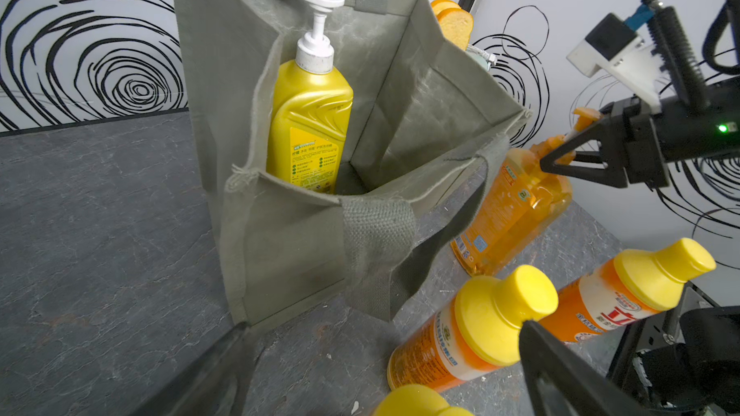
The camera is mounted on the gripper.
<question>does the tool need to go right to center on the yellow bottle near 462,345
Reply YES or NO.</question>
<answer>YES</answer>
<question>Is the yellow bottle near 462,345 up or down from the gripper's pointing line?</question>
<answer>down</answer>
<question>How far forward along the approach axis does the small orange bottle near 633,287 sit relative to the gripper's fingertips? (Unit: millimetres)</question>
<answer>118 mm</answer>
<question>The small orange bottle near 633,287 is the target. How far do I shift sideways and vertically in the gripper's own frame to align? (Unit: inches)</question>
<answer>right: 9.0 in, then down: 4.4 in</answer>
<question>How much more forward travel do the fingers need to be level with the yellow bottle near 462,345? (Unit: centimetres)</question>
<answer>5.6 cm</answer>
